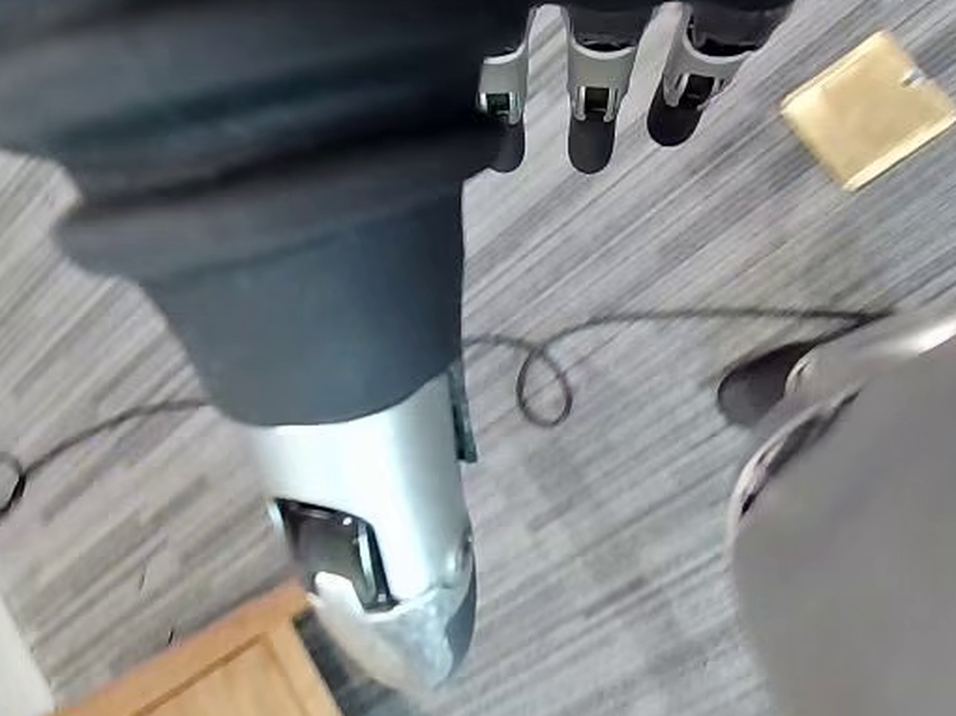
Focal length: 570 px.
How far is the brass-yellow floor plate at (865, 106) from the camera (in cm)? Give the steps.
True size: about 10.9 cm
Endpoints: (834, 63), (903, 159)
Apparent size = sqrt((903 - 834)^2 + (159 - 63)^2) = 118 px
Depth = focal length * true size / apparent size = 570 * 10.9 / 118 = 52.7 cm
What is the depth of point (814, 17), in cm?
53.7
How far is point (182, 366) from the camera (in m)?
0.75
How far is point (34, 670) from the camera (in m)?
0.83
